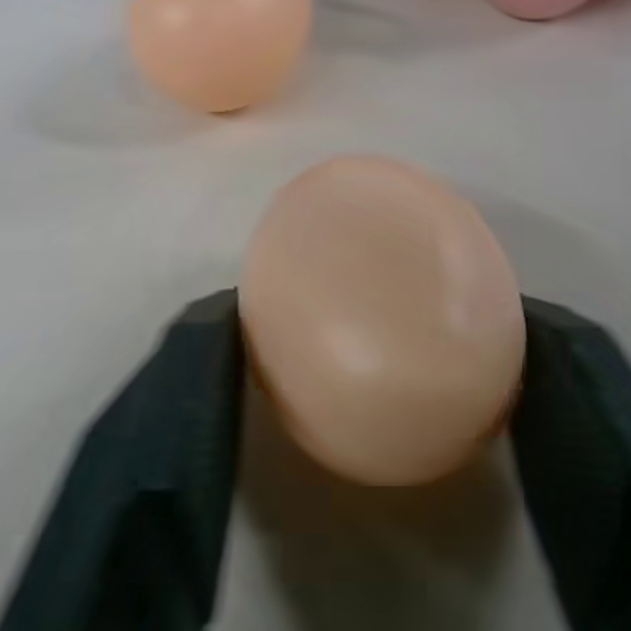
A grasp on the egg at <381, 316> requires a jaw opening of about 4.0 cm.
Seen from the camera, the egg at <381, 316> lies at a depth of 7.8 cm.
